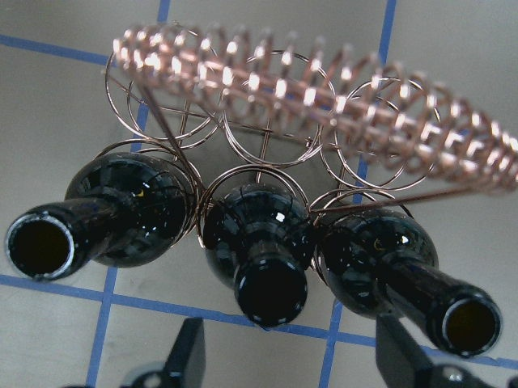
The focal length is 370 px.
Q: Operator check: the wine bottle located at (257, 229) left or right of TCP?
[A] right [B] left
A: [B] left
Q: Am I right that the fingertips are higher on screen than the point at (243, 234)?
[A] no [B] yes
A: [A] no
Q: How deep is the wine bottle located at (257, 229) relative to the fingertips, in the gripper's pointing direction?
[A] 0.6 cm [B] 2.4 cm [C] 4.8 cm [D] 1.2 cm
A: [C] 4.8 cm
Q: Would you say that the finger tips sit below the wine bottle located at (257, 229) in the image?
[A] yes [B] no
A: [A] yes
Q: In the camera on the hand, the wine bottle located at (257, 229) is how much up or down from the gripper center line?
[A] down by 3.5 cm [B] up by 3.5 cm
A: [B] up by 3.5 cm
